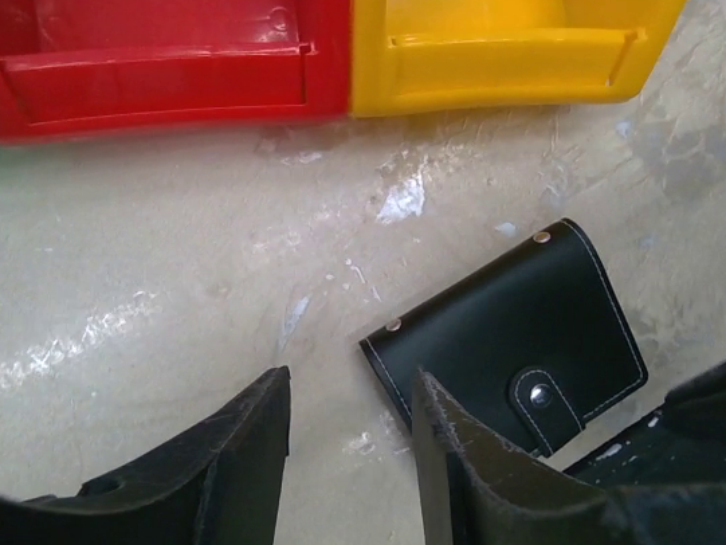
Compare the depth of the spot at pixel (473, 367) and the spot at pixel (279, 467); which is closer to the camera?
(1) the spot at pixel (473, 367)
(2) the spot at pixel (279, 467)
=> 2
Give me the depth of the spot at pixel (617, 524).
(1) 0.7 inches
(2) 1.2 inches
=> 2
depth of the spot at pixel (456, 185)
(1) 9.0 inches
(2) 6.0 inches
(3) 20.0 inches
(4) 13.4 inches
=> 1
